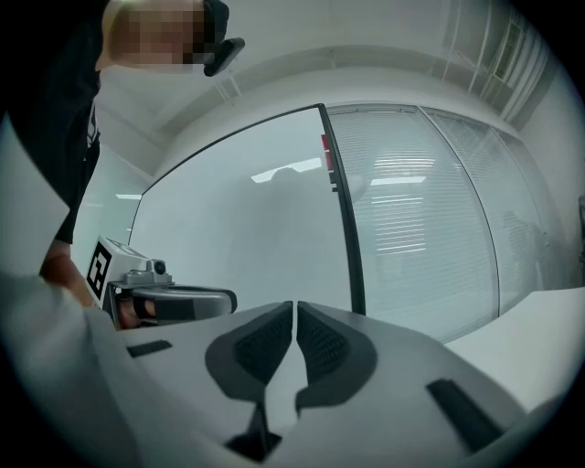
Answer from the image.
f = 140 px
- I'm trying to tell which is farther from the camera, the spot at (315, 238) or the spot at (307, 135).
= spot at (307, 135)
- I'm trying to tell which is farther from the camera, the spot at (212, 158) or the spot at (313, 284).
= spot at (212, 158)
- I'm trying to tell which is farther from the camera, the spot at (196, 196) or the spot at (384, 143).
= spot at (384, 143)
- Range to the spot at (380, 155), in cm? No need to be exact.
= 68
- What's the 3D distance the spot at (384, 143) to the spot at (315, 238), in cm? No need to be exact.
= 93
